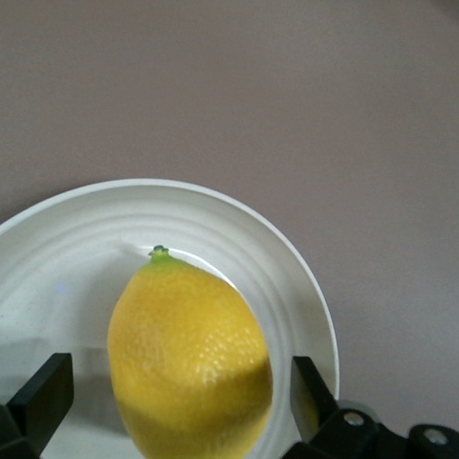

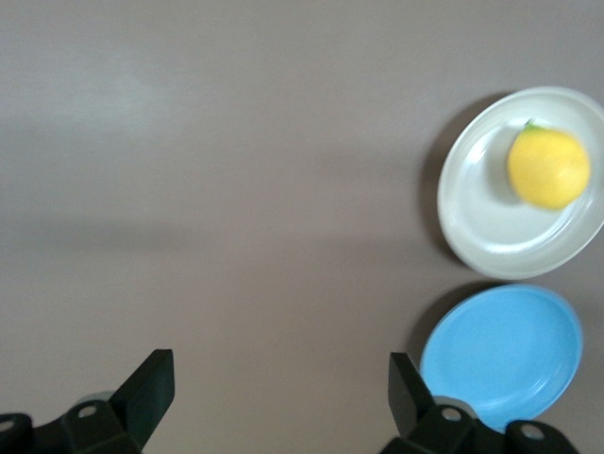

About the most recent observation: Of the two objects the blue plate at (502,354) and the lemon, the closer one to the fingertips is the lemon.
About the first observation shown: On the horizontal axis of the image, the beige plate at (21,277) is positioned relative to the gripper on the left.
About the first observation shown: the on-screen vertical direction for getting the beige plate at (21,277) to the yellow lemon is down
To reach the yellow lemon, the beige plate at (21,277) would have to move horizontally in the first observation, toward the right.
